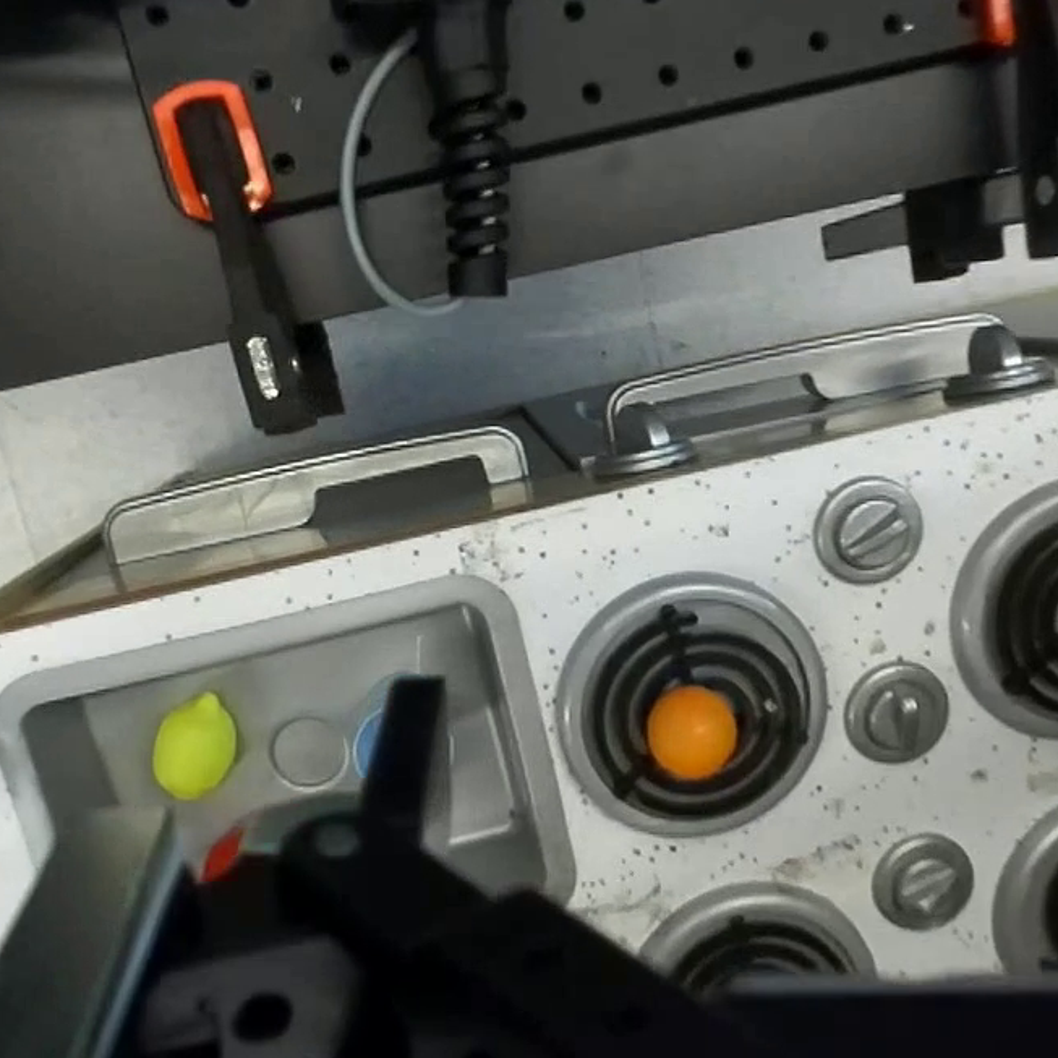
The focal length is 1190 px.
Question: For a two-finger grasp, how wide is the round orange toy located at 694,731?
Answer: 44 mm

